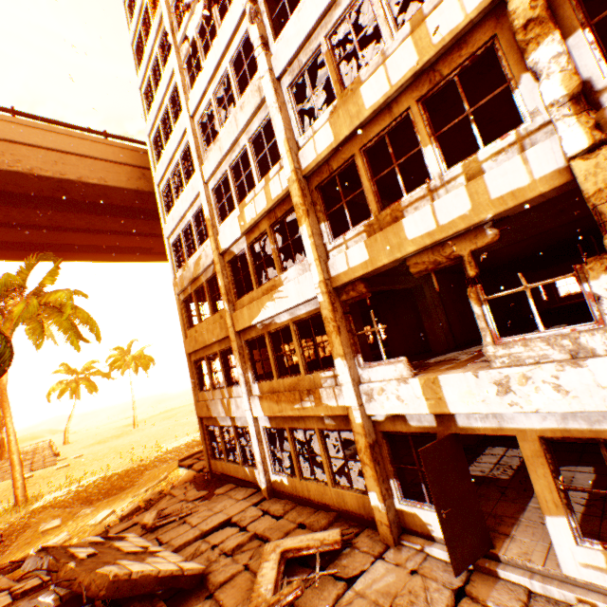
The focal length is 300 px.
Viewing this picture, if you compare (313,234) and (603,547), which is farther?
(313,234)

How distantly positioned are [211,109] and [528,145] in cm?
1225

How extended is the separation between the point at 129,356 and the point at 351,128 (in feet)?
157

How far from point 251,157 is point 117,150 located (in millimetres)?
13546

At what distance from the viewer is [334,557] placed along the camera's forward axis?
6520 millimetres

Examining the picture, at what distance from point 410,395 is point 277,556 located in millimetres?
4409

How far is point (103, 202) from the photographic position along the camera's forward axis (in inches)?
746

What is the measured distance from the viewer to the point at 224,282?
11.3m

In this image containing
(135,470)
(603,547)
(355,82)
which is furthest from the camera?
(135,470)

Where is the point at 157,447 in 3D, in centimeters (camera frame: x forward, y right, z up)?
(2273, -1091, -1076)

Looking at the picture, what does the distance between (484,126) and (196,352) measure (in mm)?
13439

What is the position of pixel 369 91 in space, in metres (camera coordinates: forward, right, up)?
(6.16, 1.34, 4.31)

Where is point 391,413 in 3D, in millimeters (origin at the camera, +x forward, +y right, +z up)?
(6371, 1842, -2300)

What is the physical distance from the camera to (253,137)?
9.58 m

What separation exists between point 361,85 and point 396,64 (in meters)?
0.92

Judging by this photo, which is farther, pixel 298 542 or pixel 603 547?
pixel 298 542

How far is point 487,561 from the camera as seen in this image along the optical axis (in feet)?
17.1

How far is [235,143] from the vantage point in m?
10.2

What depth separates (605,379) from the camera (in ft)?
12.9

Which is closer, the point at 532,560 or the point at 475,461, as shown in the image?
the point at 532,560

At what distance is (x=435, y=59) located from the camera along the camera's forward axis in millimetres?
5262

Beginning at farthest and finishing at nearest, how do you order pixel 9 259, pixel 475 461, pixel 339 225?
pixel 9 259 > pixel 339 225 > pixel 475 461

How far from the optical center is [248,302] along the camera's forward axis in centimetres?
1046
